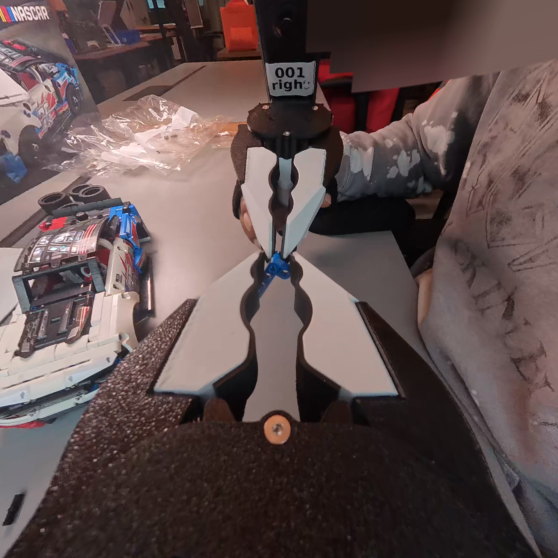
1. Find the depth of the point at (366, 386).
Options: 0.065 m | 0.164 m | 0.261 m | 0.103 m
0.065 m
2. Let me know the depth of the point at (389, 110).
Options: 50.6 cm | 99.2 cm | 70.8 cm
99.2 cm
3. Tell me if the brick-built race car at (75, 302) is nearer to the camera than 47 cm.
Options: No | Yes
Yes
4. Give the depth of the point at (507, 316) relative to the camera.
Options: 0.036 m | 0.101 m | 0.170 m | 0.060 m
0.170 m
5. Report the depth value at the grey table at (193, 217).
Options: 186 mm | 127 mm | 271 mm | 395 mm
395 mm
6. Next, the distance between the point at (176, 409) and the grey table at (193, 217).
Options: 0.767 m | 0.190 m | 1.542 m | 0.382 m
0.382 m
